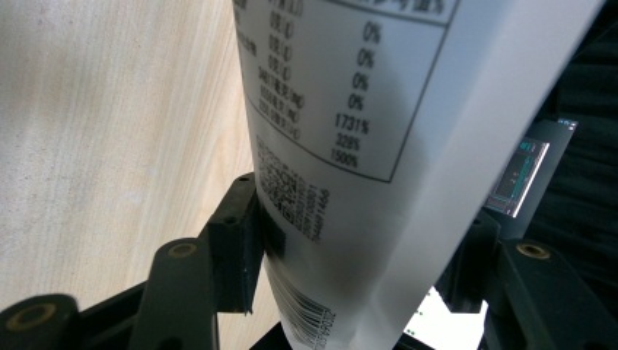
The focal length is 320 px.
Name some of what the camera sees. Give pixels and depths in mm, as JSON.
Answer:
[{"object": "white bag", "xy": [350, 146], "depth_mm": 51}]

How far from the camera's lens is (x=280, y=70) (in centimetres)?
5.1

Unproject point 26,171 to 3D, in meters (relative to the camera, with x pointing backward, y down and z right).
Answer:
(-0.132, -0.001, -0.118)

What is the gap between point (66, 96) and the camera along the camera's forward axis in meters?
0.134

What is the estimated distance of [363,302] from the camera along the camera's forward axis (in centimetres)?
7.4

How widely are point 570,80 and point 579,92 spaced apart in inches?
2.82

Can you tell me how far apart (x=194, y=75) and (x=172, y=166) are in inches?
2.32

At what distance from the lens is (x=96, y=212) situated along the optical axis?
0.165 meters

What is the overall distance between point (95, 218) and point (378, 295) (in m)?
0.159

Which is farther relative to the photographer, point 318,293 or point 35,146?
point 35,146

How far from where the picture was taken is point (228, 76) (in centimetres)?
21.7

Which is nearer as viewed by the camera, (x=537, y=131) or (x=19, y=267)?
(x=19, y=267)

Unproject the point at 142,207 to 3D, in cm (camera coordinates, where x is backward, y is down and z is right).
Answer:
(-19.0, 2.0, -10.0)

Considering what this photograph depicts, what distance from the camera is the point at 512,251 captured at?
0.069 metres

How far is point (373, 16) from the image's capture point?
3.9 centimetres

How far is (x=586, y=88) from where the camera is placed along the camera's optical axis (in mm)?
1562

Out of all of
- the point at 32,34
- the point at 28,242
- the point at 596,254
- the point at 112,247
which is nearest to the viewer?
the point at 32,34
